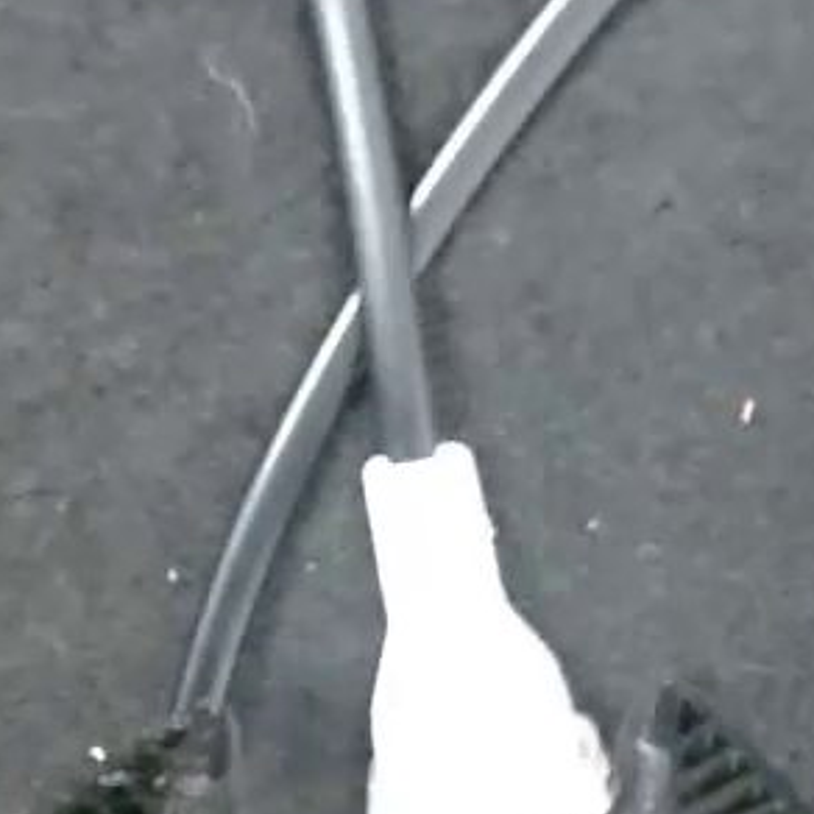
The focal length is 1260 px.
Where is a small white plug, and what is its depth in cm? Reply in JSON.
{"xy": [486, 756], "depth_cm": 12.9}
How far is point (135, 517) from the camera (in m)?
0.12
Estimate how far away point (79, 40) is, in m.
0.11
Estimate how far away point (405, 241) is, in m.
0.11
